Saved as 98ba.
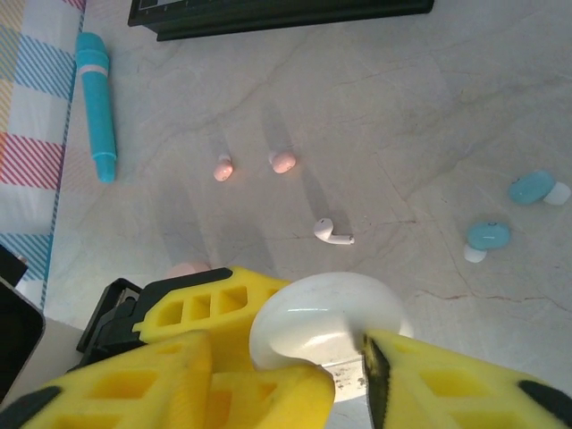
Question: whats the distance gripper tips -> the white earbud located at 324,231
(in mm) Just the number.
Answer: 184

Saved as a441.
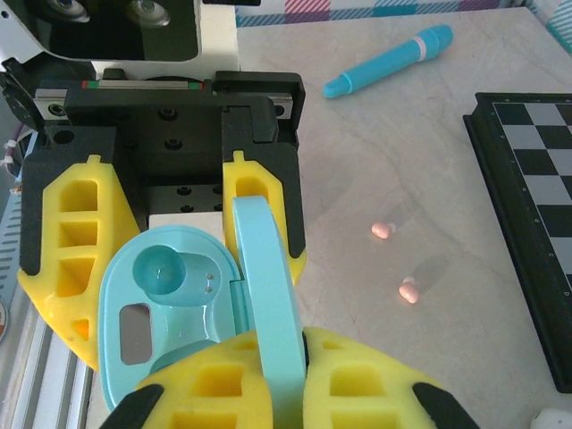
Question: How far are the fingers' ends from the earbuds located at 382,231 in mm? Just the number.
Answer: 321

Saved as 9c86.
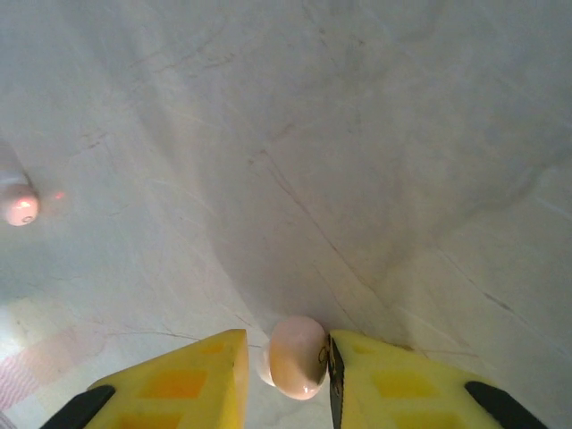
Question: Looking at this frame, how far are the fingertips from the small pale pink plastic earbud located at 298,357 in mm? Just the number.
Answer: 4

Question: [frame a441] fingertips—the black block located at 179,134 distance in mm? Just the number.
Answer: 85

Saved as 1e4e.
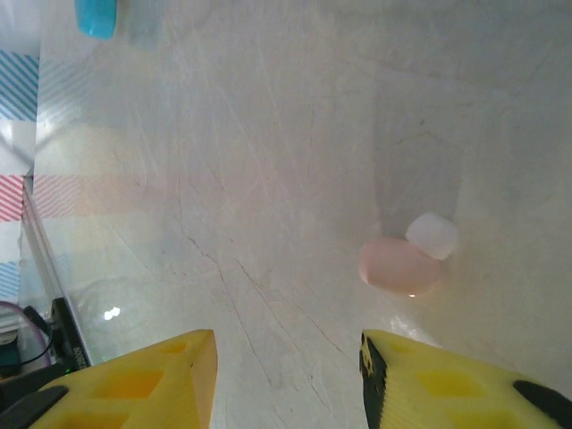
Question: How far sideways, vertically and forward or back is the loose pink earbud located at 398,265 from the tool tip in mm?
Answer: 33 to the right, 14 up, 19 forward

